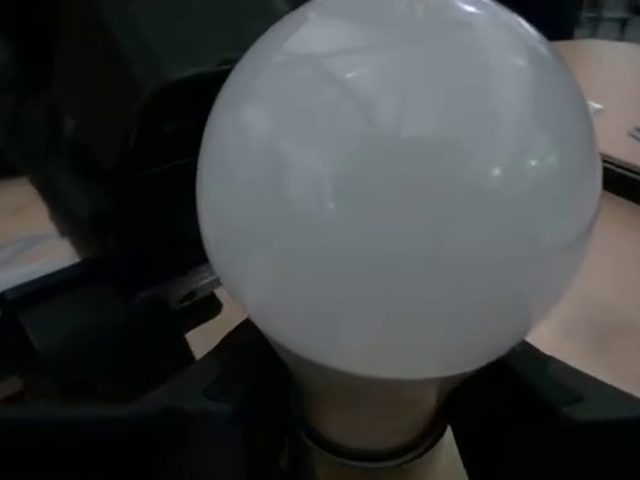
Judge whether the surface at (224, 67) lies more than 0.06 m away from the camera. yes
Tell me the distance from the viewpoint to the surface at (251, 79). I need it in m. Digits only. 0.06
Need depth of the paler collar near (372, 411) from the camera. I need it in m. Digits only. 0.07
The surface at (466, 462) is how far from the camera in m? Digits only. 0.09
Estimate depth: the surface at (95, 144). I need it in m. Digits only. 0.10
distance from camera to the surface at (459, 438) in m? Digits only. 0.09
